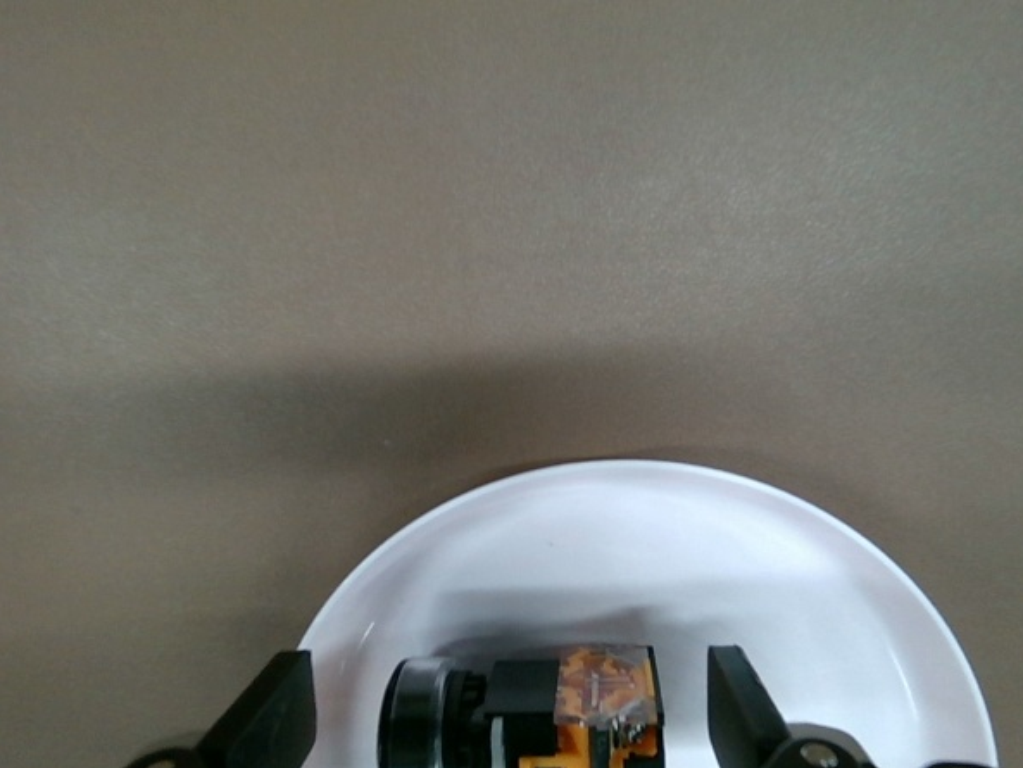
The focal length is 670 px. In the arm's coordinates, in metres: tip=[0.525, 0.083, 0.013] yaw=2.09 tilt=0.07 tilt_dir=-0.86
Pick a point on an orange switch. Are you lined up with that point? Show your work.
Orange switch: pixel (525, 739)
Going straight down, the gripper lands at: (517, 630)
Gap right in the image ~ 0.005 m
Gap up in the image ~ -0.012 m
Image right, in the arm's axes = (cos(yaw), sin(yaw)) = (cos(2.09), sin(2.09)) = (-0.496, 0.868)
Image up, in the arm's axes = (-sin(yaw), cos(yaw)) = (-0.868, -0.496)
Move = gap right * image right + gap up * image up = 0.005 * (-0.496, 0.868) + (-0.012) * (-0.868, -0.496) = (0.008, 0.010) m
Goal = tip + move = (0.525, 0.083) + (0.008, 0.010) = (0.533, 0.093) m
Distance to move = sqrt(0.008**2 + 0.010**2) = 0.013 m
Lined up (within 0.02 m)? 0.013 < 0.02, so yes
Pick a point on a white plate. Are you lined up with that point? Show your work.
White plate: pixel (689, 518)
Going straight down, the gripper lands at: (517, 630)
Gap right in the image ~ 0.044 m
Gap up in the image ~ 0.032 m
Image right, in the arm's axes = (cos(yaw), sin(yaw)) = (cos(2.09), sin(2.09)) = (-0.496, 0.868)
Image up, in the arm's axes = (-sin(yaw), cos(yaw)) = (-0.868, -0.496)
Move = gap right * image right + gap up * image up = 0.044 * (-0.496, 0.868) + 0.032 * (-0.868, -0.496) = (-0.050, 0.022) m
Goal = tip + move = (0.525, 0.083) + (-0.050, 0.022) = (0.475, 0.105) m
Distance to move = sqrt((-0.050)**2 + 0.022**2) = 0.055 m
Lined up (within 0.02 m)? 0.055 >= 0.02, so no
